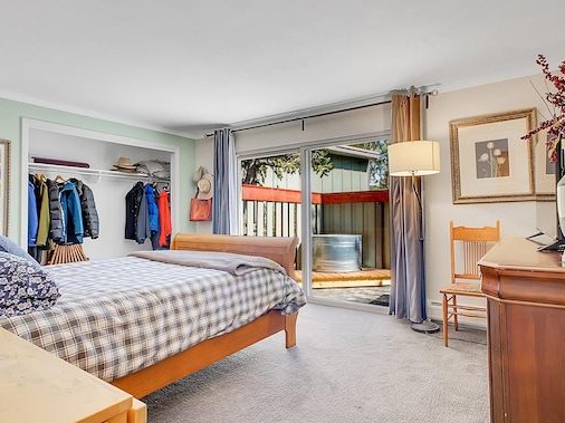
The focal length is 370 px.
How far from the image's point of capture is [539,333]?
1116 millimetres

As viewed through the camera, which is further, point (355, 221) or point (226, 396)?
point (355, 221)

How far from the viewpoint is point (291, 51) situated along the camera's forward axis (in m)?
2.79

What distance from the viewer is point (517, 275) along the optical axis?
3.76 feet

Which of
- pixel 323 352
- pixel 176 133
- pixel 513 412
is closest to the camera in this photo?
pixel 513 412

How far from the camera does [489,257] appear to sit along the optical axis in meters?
1.40

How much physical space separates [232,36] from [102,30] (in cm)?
85

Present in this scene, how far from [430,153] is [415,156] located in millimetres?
125

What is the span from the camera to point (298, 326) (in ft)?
11.2

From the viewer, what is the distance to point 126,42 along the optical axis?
2.67 meters

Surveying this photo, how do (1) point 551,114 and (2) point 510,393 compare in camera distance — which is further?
(1) point 551,114

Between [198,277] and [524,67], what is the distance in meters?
3.07

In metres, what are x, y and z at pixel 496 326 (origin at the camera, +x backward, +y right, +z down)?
(-1.20, 0.70, 0.38)

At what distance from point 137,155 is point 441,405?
5.52 m

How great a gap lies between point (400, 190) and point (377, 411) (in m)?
2.16

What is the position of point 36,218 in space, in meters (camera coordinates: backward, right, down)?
(-4.18, -2.66, 0.07)

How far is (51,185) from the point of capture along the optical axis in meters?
4.42

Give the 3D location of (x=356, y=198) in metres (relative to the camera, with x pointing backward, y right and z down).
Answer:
(-4.32, 0.87, -0.16)

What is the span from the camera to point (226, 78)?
3330 millimetres

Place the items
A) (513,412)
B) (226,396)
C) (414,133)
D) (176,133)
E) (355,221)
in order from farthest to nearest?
1. (176,133)
2. (355,221)
3. (414,133)
4. (226,396)
5. (513,412)

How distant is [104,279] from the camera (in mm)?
2203

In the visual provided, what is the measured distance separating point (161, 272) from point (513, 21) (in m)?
2.77

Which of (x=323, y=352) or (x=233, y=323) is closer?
(x=233, y=323)
